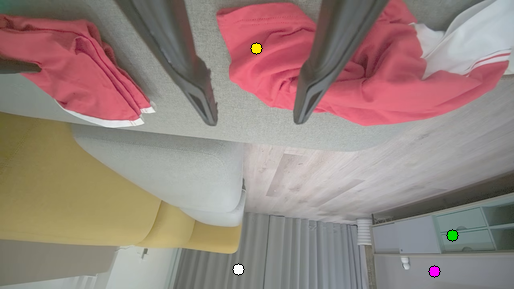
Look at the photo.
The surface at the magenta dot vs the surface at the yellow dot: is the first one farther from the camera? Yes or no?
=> Yes.
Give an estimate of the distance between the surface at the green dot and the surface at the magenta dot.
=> Approx. 0.83 m.
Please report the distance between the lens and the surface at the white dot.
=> Approx. 3.20 m.
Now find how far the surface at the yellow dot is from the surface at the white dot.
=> Approx. 3.79 m.
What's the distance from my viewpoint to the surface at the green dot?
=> Approx. 1.49 m.
